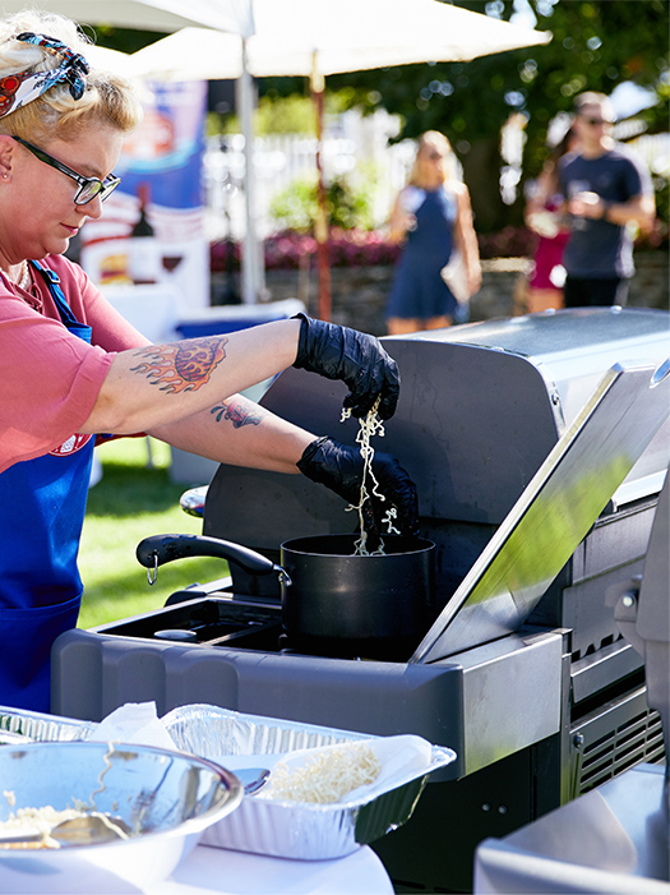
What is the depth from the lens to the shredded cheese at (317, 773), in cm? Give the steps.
Edge pixels: (267, 795), (377, 756)
Real size across the line of sight ≈ 11.4 cm
Size in the image = √((377 − 267)² + (795 − 756)²) = 117 px
Focal length ≈ 1170 px
Distance = focal length × real size ÷ size in the image = 1170 × 11.4 ÷ 117 = 114.0 cm
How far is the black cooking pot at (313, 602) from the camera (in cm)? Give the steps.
Edge pixels: (147, 578), (435, 578)
Real size across the line of sight ≈ 36.7 cm
Size in the image = 435 − 147 = 288 px
Distance = focal length × real size ÷ size in the image = 1170 × 36.7 ÷ 288 = 149.1 cm
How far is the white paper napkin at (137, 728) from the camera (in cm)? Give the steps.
Edge pixels: (89, 736), (175, 746)
Real size across the line of sight ≈ 9.2 cm
Size in the image = √((175 − 89)² + (746 − 736)²) = 87 px
Distance = focal length × real size ÷ size in the image = 1170 × 9.2 ÷ 87 = 123.7 cm
